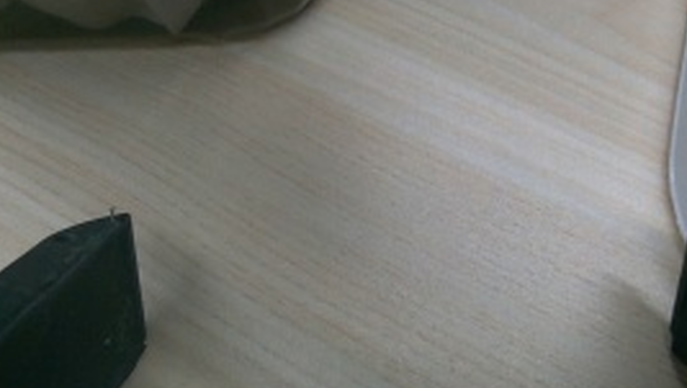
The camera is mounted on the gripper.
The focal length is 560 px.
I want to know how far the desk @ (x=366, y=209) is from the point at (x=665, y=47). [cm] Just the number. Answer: 7.9
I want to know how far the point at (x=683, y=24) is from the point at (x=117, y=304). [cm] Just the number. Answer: 13.3
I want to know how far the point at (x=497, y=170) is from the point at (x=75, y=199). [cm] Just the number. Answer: 8.3
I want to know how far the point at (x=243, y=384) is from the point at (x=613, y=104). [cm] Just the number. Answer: 9.3
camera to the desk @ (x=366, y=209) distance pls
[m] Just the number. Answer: 0.108
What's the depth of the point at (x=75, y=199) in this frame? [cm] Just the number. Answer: 11.0
